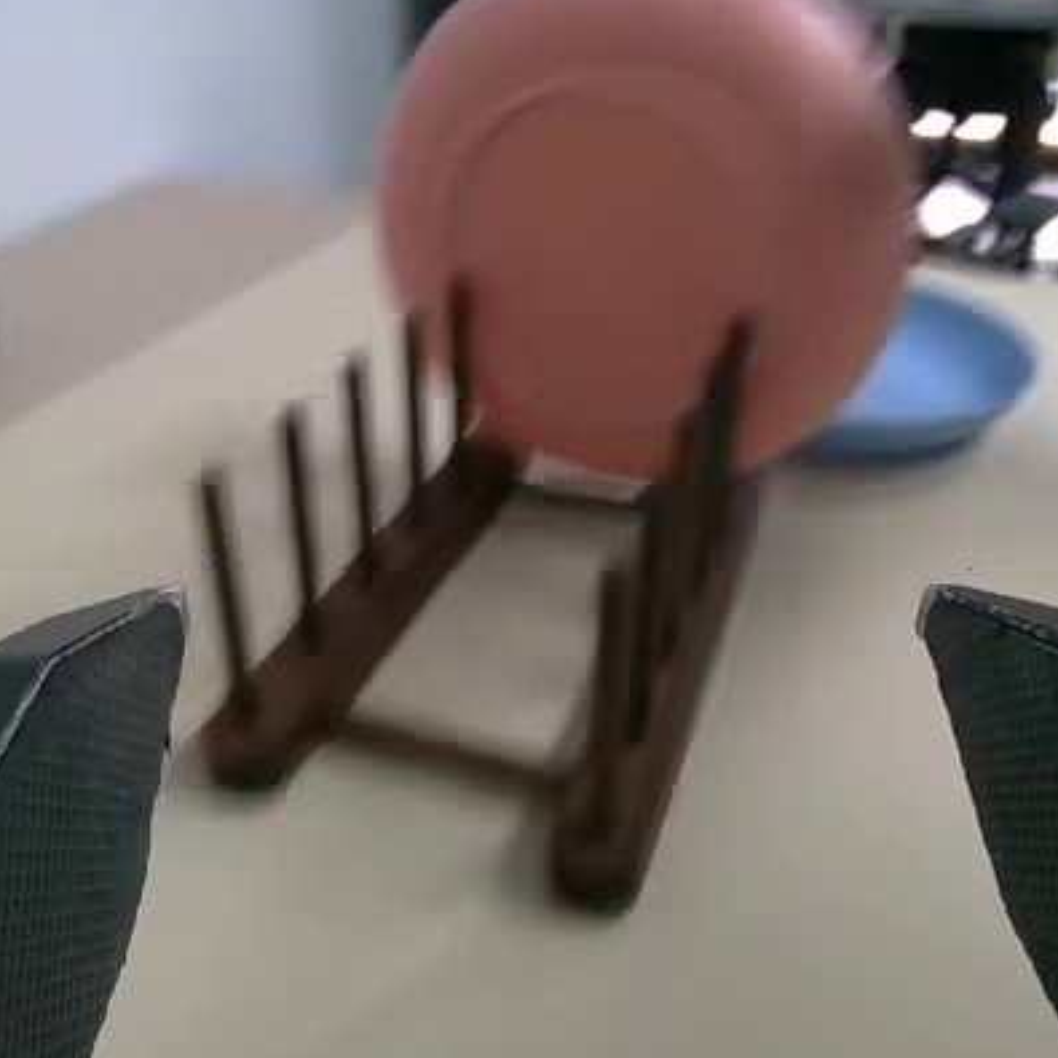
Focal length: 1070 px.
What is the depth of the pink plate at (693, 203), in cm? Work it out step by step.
Actual size ≈ 16.6 cm
Edges: (379, 203), (909, 203)
Size in the image = 909 - 379 = 530 px
Depth = focal length * actual size / size in the image = 1070 * 16.6 / 530 = 33.5 cm
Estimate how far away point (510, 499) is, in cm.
40.1
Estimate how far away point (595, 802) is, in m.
0.25
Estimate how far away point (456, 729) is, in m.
0.30
